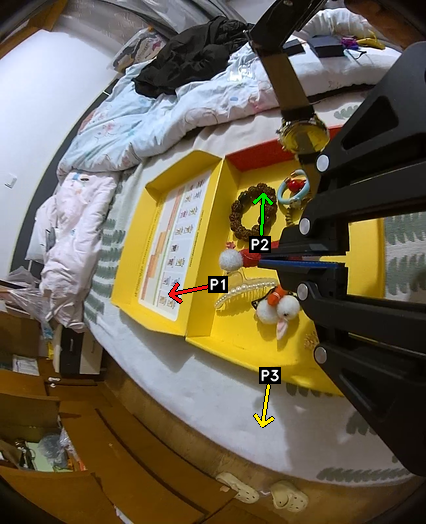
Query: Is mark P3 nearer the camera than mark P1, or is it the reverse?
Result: Mark P3 is nearer.
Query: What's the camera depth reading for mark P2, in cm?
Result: Around 31.3 cm.
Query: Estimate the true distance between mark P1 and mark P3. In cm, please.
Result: Around 26.6 cm.
